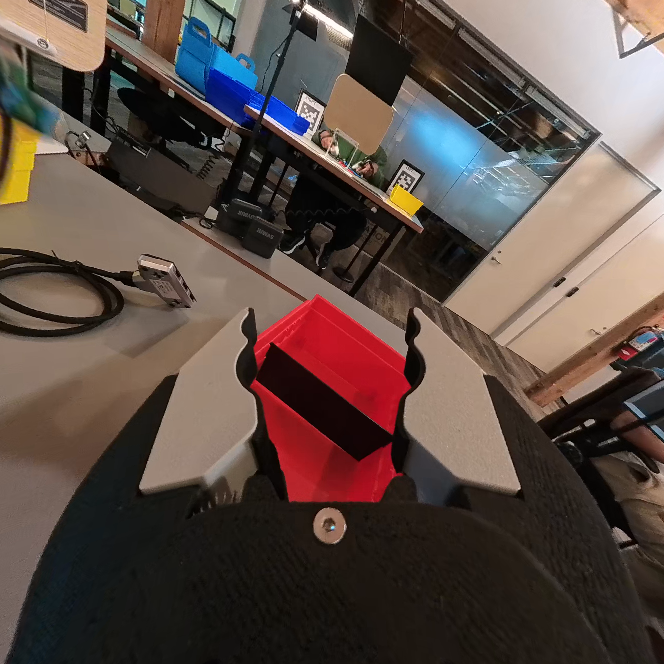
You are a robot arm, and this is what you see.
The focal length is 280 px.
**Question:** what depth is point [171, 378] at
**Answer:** 0.09 metres

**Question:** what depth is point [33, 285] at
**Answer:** 0.33 metres

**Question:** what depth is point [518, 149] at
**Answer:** 3.19 metres

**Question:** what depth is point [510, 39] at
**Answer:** 2.73 metres

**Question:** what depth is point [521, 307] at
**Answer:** 4.04 metres

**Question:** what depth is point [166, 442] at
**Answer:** 0.07 metres

